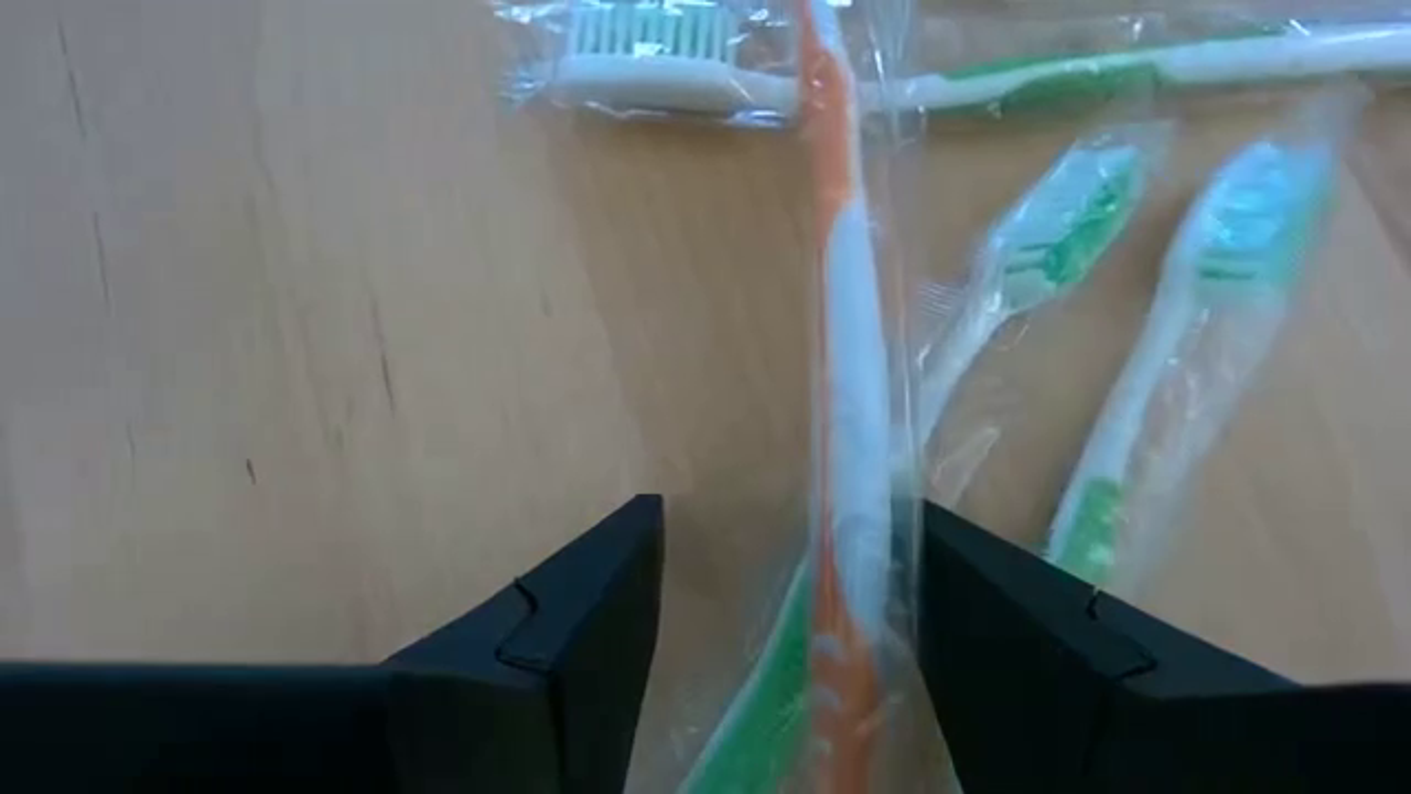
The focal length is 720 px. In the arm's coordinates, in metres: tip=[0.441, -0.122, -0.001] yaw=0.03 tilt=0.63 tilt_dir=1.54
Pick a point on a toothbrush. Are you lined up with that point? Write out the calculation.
Toothbrush: pixel (1237, 254)
Spot straight below the gripper: (776, 529)
Error right in the picture ≈ 0.080 m
Error up in the picture ≈ 0.047 m
Picture right, in the arm's axes = (cos(yaw), sin(yaw)) = (cos(0.03), sin(0.03)) = (1.000, 0.030)
Picture up, in the arm's axes = (-sin(yaw), cos(yaw)) = (-0.030, 1.000)
Move = error right * picture right + error up * picture up = 0.080 * (1.000, 0.030) + 0.047 * (-0.030, 1.000) = (0.079, 0.049) m
Goal = tip + move = (0.441, -0.122) + (0.079, 0.049) = (0.520, -0.073) m
Length of the move = sqrt(0.079^2 + 0.049^2) = 0.093 m
Lined up (within 0.02 m)? 0.093 >= 0.02, so no
